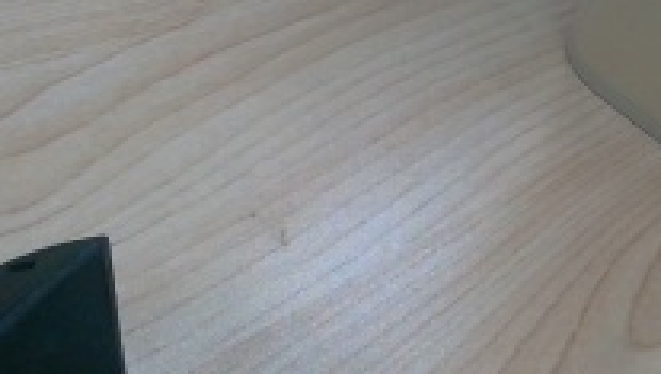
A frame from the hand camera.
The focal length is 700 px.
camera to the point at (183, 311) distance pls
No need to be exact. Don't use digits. one hundred twenty-nine millimetres
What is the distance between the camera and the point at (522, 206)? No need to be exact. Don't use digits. one hundred sixty millimetres
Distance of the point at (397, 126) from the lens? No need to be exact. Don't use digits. one hundred seventy-three millimetres
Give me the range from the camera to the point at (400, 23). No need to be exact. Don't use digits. two hundred three millimetres
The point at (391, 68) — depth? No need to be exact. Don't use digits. one hundred eighty-eight millimetres
